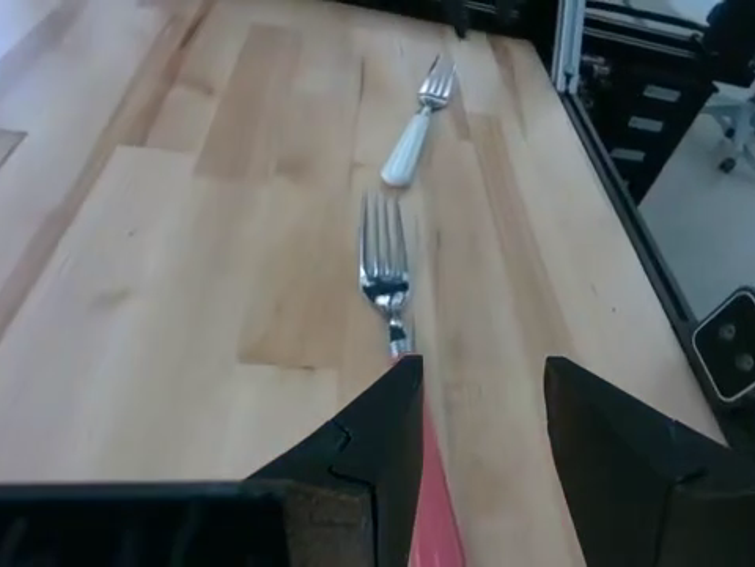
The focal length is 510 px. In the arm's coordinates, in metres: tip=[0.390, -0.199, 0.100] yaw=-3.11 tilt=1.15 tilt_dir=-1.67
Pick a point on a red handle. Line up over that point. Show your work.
Red handle: pixel (433, 496)
Spot straight below the gripper: (393, 542)
Gap right in the picture ≈ 0.012 m
Gap up in the picture ≈ 0.015 m
Picture right, in the arm's axes = (cos(yaw), sin(yaw)) = (cos(-3.11), sin(-3.11)) = (-1.000, -0.032)
Picture up, in the arm's axes = (-sin(yaw), cos(yaw)) = (0.032, -1.000)
Move = gap right * picture right + gap up * picture up = 0.012 * (-1.000, -0.032) + 0.015 * (0.032, -1.000) = (-0.012, -0.015) m
New position = tip + move = (0.390, -0.199) + (-0.012, -0.015) = (0.378, -0.214) m
Length of the move = sqrt((-0.012)^2 + (-0.015)^2) = 0.019 m
Lined up already (within 0.02 m)? 0.019 < 0.02, so yes
